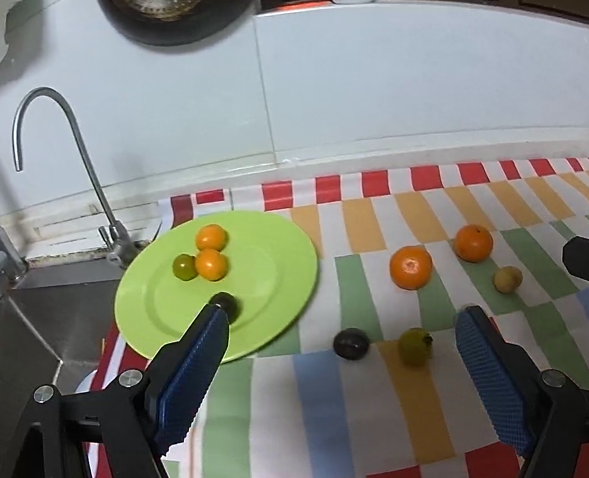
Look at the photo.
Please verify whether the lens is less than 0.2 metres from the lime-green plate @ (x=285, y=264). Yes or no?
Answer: No.
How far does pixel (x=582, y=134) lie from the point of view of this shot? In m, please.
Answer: 0.417 metres.
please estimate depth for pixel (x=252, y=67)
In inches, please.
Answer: 14.9 inches.
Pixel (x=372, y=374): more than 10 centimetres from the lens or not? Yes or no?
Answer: Yes.
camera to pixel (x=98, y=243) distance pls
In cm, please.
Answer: 46.3 centimetres.
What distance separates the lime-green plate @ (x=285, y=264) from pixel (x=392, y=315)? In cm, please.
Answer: 12.0 centimetres.
